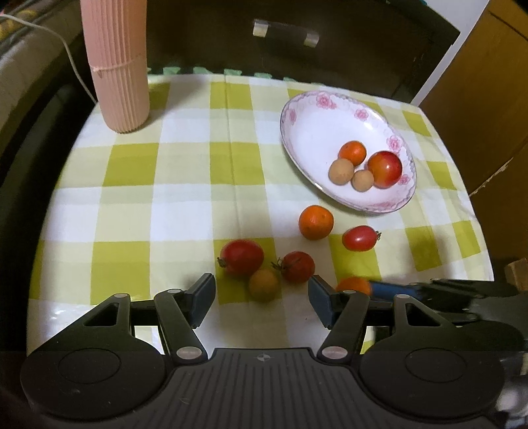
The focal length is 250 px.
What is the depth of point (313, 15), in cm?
24.0
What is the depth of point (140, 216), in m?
0.203
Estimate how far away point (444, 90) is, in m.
0.655
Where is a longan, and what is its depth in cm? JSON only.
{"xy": [264, 284], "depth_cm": 18.6}
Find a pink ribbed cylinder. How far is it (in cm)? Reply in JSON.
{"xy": [115, 62], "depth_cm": 15.0}
